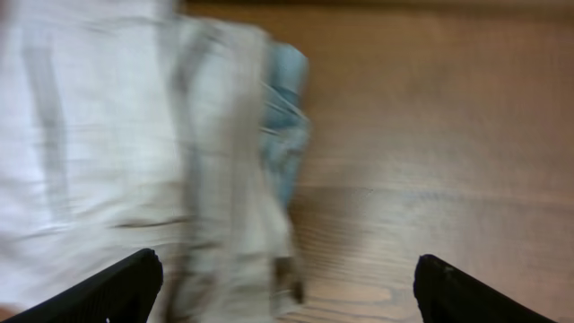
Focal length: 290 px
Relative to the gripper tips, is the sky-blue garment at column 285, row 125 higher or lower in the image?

Higher.

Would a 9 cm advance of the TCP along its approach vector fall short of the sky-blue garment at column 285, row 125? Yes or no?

Yes.

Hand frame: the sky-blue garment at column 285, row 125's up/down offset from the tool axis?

0.6 cm up.

